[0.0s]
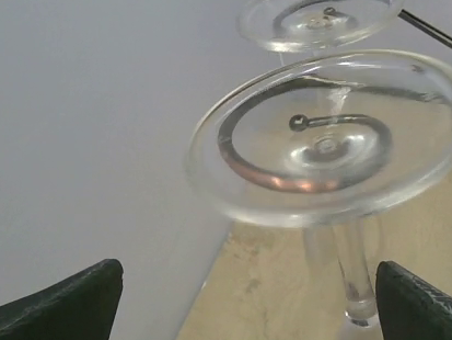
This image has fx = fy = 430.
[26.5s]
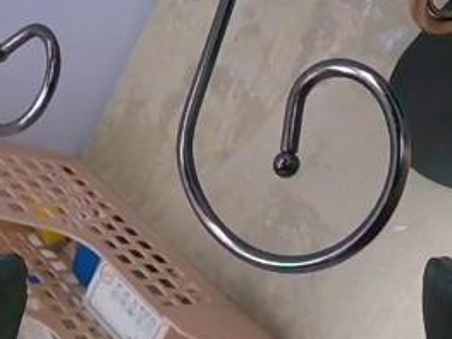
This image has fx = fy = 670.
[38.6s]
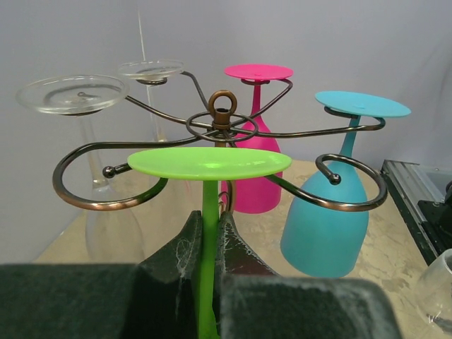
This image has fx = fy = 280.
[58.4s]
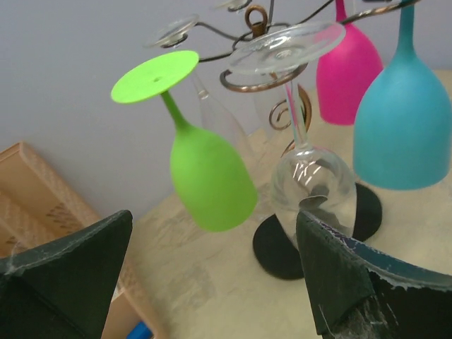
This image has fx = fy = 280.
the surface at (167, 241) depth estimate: 22 in
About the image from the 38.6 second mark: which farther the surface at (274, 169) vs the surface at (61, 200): The surface at (61, 200)
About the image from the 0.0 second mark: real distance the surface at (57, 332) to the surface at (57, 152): 12 in
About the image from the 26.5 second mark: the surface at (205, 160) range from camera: 23 in
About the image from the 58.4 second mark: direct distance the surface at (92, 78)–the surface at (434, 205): 24 in
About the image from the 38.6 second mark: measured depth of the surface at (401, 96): 28 in
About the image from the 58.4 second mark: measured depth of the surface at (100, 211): 24 in
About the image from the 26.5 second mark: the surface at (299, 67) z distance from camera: 21 in
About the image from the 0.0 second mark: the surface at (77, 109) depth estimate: 16 in
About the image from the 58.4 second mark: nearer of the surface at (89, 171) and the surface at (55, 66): The surface at (55, 66)
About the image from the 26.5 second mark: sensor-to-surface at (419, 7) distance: 12 in
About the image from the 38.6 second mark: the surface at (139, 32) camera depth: 30 in
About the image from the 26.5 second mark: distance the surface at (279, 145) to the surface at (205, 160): 3 in
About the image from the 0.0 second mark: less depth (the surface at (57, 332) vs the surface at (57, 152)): The surface at (57, 332)
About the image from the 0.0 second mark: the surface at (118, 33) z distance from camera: 18 in
